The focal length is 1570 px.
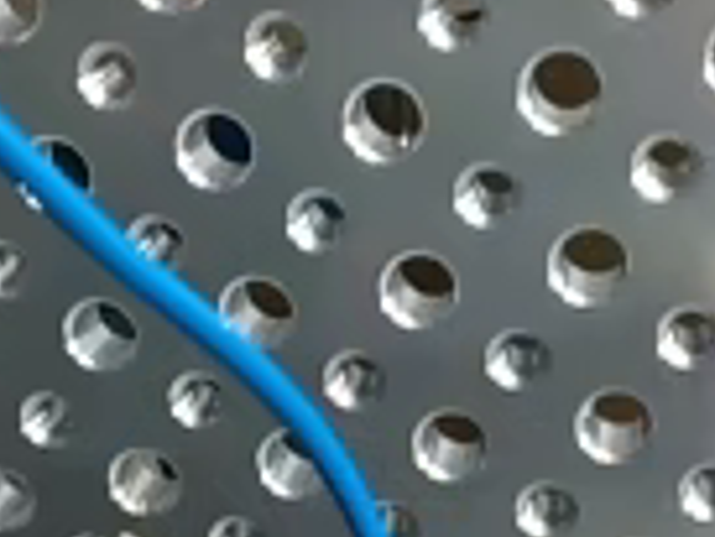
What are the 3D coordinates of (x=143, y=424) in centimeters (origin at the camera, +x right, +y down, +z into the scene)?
(-2.7, 2.0, 19.6)

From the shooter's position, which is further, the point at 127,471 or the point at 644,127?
the point at 127,471

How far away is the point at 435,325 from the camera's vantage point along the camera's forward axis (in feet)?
0.61

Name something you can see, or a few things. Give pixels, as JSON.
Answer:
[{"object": "thin blue cable", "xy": [86, 205]}]

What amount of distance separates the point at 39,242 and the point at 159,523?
3.9 cm

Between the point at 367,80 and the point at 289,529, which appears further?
the point at 289,529

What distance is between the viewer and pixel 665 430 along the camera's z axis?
0.18m

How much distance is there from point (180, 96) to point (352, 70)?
0.02 meters

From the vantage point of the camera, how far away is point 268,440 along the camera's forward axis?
0.636 ft

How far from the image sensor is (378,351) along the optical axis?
0.19 m

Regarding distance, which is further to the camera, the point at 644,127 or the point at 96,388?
the point at 96,388

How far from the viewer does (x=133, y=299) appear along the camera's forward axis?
0.19 metres

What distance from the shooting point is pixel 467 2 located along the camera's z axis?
0.18 m

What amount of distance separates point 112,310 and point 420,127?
0.05 meters

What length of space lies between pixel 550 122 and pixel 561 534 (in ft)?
0.17

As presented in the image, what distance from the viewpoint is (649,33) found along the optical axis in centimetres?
17.0

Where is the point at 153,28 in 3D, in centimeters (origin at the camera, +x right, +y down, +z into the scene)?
(-2.3, -2.6, 18.0)

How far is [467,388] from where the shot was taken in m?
0.19
